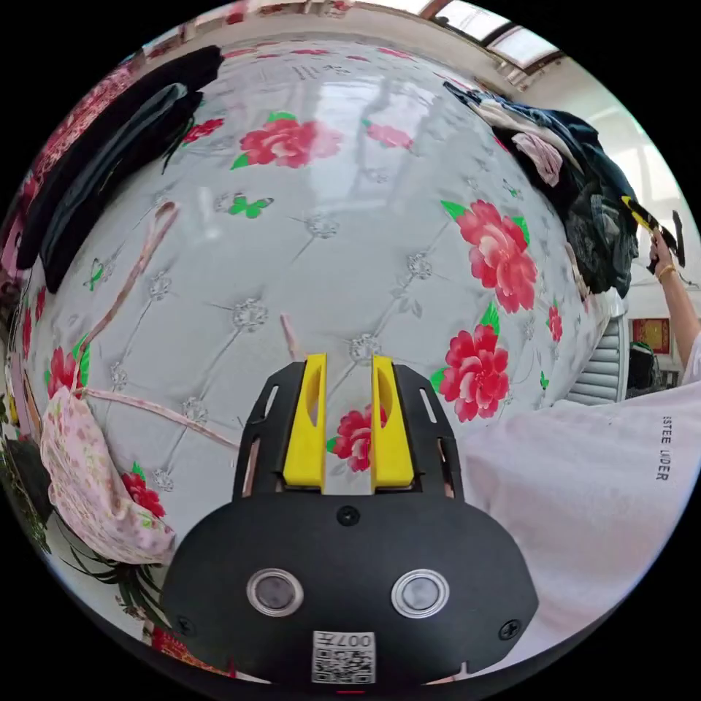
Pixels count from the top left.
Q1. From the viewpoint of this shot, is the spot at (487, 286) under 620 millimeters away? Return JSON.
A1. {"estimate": true}

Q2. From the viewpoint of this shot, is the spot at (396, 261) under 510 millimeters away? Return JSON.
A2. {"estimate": true}

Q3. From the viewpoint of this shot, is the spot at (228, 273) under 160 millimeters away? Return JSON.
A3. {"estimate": false}

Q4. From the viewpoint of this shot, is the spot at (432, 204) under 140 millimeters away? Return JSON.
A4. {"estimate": false}

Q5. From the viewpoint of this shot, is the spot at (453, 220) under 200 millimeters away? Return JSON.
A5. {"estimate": false}

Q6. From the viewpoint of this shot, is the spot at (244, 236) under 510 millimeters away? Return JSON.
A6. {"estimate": true}

